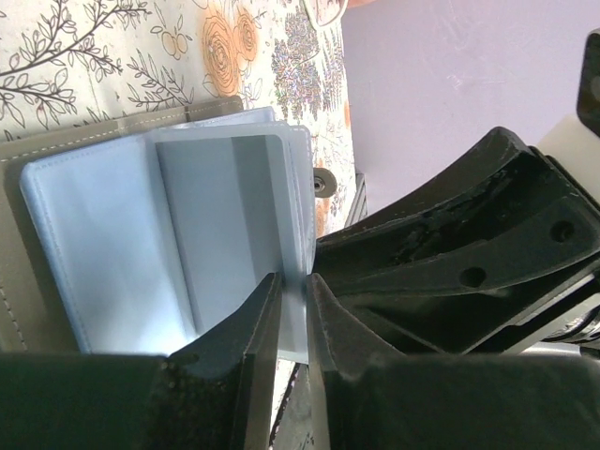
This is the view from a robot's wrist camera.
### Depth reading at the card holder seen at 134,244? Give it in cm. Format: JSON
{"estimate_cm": 13.4}

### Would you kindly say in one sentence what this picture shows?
It shows a black gripper pinching a flap of a pale blue folding item on a floral-patterned surface.

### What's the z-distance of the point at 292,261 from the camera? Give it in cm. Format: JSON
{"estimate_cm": 14.7}

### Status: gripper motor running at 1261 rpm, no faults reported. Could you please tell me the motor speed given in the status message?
The motor speed is given as 1261 rpm.

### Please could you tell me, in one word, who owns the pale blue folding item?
Unknown

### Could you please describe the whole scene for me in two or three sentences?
Black gripper fingers are closed around the edge of a pale blue, wallet-like item with flaps, which has a grey-beige stitched border beside it. It rests on a light surface printed with dark branches, leaves and orange flower-like shapes. A plain pale grey-lilac surface fills the upper right, behind a black mechanical part.

